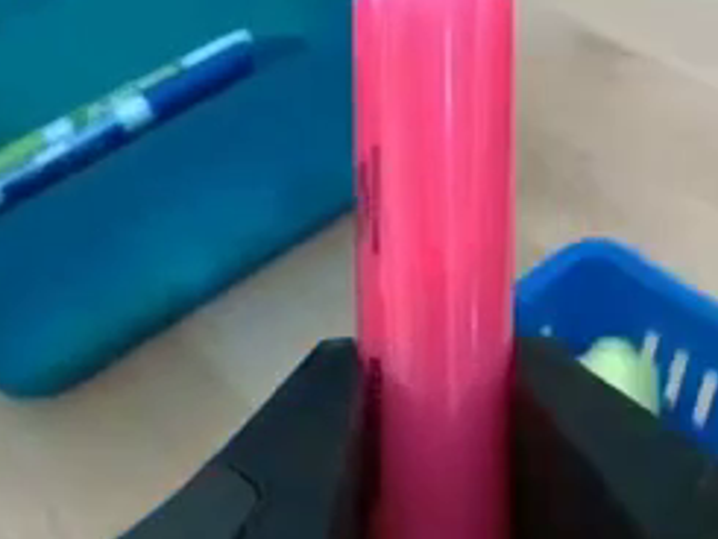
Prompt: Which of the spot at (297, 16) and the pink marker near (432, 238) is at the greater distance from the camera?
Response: spot at (297, 16)

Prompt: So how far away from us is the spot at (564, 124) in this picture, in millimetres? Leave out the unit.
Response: 315

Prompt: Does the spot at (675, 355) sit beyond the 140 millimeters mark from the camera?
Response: yes

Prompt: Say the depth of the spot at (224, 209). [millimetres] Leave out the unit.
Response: 259

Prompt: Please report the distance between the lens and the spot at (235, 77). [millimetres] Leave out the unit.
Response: 350

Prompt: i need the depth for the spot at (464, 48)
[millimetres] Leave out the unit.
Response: 98

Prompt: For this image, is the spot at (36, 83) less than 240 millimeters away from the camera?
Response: no

